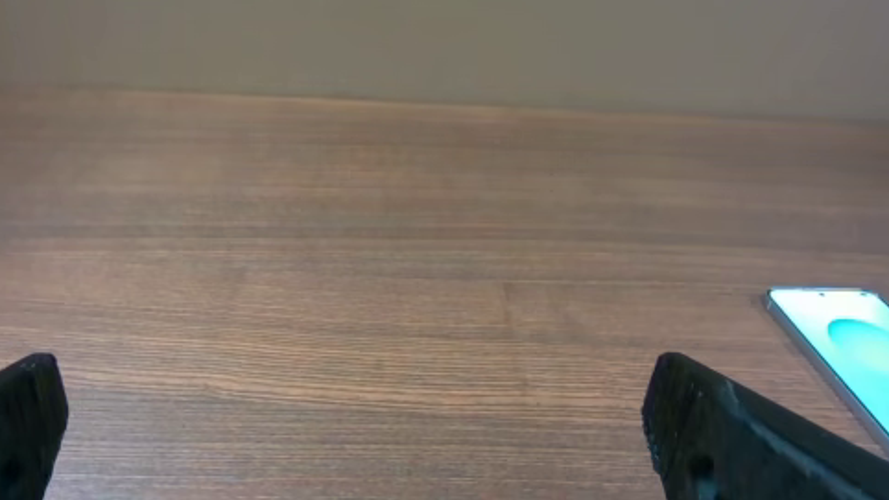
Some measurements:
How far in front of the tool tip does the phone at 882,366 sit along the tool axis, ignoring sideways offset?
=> The approach-axis offset between the TCP and the phone at 882,366 is 17.5 cm.
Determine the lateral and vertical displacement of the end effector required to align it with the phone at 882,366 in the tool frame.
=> In the tool frame, pointing the fingers straight at the phone at 882,366 calls for a shift of 28.6 cm to the right and 16.5 cm down.
